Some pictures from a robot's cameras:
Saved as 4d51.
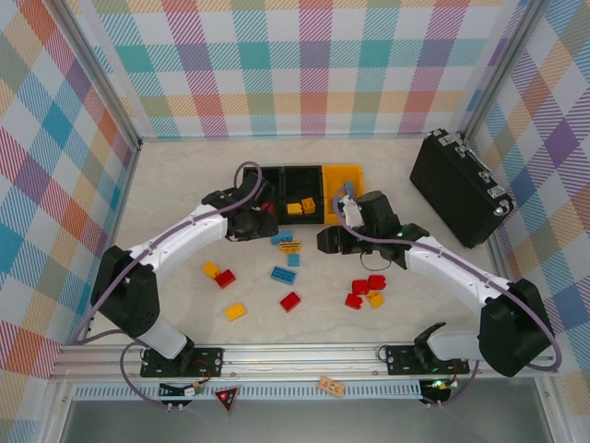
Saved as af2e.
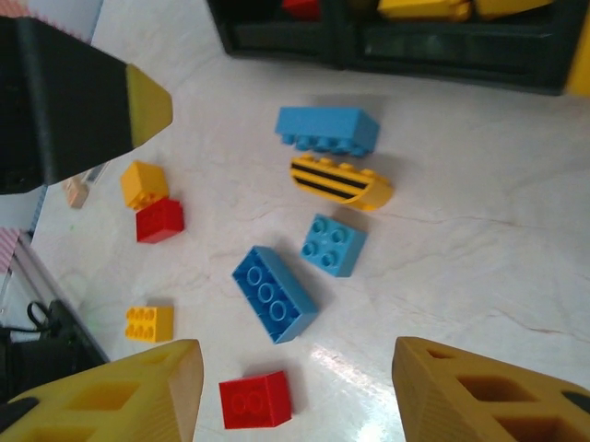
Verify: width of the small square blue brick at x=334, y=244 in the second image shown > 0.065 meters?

No

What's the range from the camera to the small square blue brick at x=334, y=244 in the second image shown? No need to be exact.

About 0.22 meters

